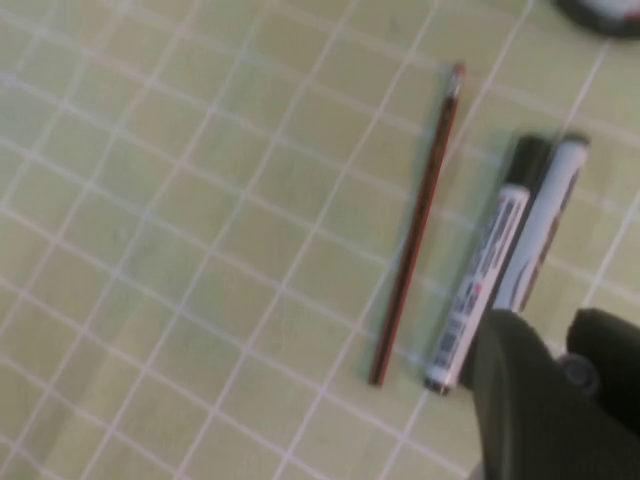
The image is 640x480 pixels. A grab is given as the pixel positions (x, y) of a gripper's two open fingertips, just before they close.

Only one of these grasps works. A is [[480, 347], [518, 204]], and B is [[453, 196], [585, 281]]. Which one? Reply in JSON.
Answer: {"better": "B", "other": "too_narrow"}

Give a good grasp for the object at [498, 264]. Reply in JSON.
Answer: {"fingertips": [[455, 243], [560, 280]]}

